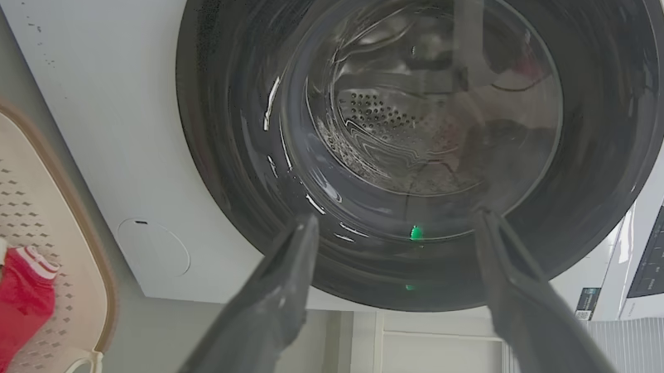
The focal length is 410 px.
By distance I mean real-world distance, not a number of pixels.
Give me the direct distance from the point at [493, 150] to the point at [400, 341].
approx 67.9 in
Guess how far the point at [493, 150] is from the lens.
Its depth is about 18.4 in.
Tell me the distance between the camera and the point at [611, 311].
Around 20.4 in.
Estimate depth: the point at [400, 341].
About 78.0 in from the camera.
